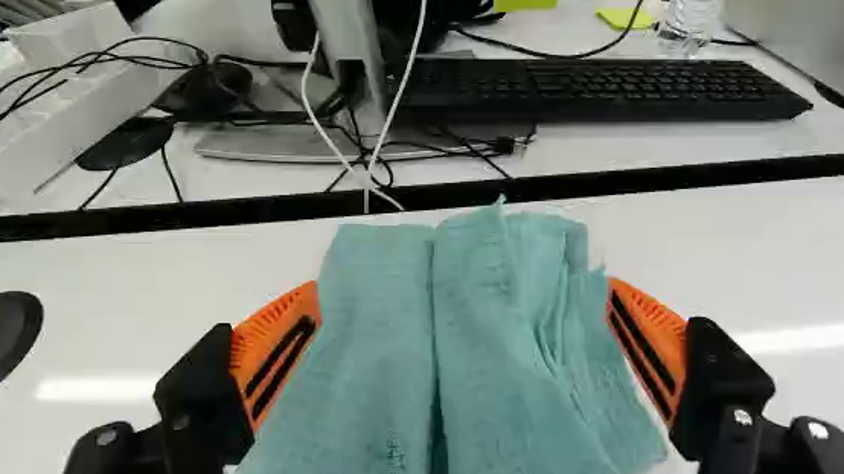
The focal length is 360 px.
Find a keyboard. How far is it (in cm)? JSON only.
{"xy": [450, 89], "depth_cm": 37.5}
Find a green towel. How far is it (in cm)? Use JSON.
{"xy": [486, 435], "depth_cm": 17.4}
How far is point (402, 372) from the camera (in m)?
0.20
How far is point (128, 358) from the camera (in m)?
0.23
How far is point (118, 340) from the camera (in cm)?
23.5
